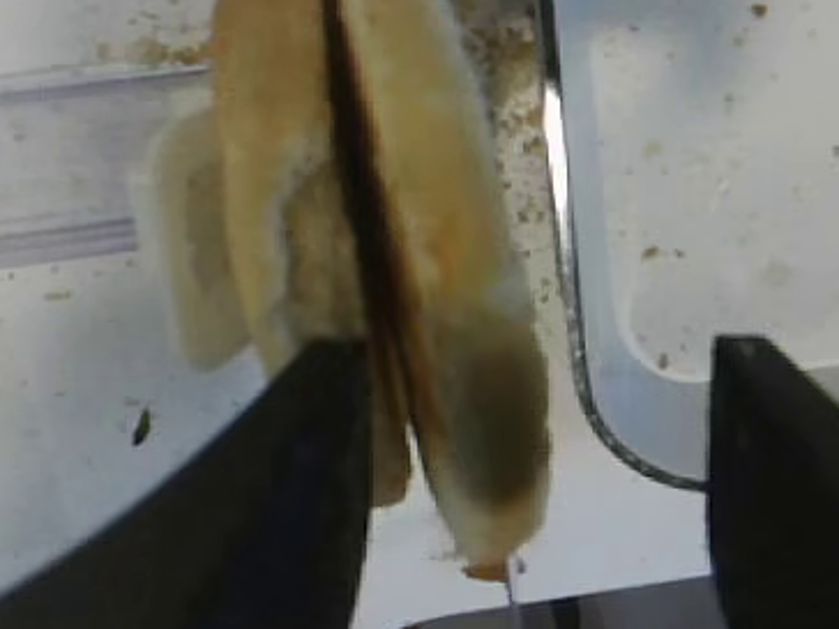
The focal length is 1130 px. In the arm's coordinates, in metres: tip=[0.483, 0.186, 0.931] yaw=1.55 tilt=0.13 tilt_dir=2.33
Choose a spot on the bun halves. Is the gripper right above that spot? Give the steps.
Bun halves: pixel (436, 201)
Where the gripper would land: (536, 392)
Offset right in the picture ≈ -0.010 m
Offset up in the picture ≈ 0.022 m
Picture right, in the arm's axes = (cos(yaw), sin(yaw)) = (cos(1.55), sin(1.55)) = (0.021, 1.000)
Picture up, in the arm's axes = (-sin(yaw), cos(yaw)) = (-1.000, 0.021)
Move = offset right × picture right + offset up × picture up = -0.010 × (0.021, 1.000) + 0.022 × (-1.000, 0.021) = (-0.022, -0.010) m
Goal = tip + move = (0.483, 0.186) + (-0.022, -0.010) = (0.461, 0.176) m
Distance to move = √((-0.022)² + (-0.010)²) = 0.024 m
Lined up (within 0.02 m)? 0.024 ≥ 0.02, so no
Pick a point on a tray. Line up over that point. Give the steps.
Tray: pixel (565, 259)
Where the gripper would land: (536, 392)
Offset right in the picture ≈ 0.013 m
Offset up in the picture ≈ -0.017 m (measured parallel to the ground, though from here the point appears above the landing spot)
Picture right, in the arm's axes = (cos(yaw), sin(yaw)) = (cos(1.55), sin(1.55)) = (0.021, 1.000)
Picture up, in the arm's axes = (-sin(yaw), cos(yaw)) = (-1.000, 0.021)
Move = offset right × picture right + offset up × picture up = 0.013 × (0.021, 1.000) + (-0.017) × (-1.000, 0.021) = (0.017, 0.013) m
Goal = tip + move = (0.483, 0.186) + (0.017, 0.013) = (0.500, 0.199) m
Distance to move = √(0.017² + 0.013²) = 0.021 m
Already lined up (within 0.02 m)? 0.021 ≥ 0.02, so no
